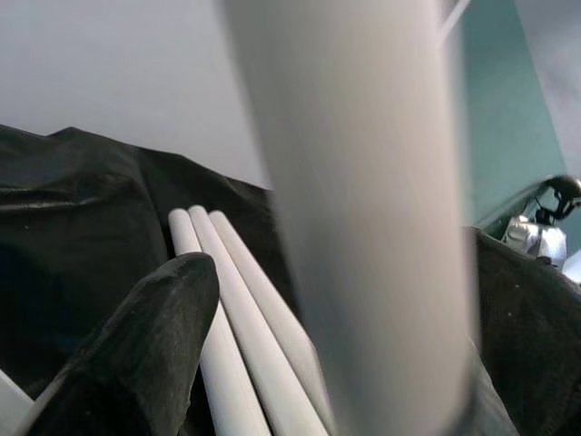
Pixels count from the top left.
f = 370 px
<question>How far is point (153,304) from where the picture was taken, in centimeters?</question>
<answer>6.9 cm</answer>
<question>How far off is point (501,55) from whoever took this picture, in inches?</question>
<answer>33.6 in</answer>
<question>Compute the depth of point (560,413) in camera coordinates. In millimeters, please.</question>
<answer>63 mm</answer>
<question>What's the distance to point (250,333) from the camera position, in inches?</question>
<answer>10.0 in</answer>
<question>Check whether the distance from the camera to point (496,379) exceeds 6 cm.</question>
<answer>yep</answer>
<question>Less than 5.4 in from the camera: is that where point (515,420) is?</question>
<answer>yep</answer>
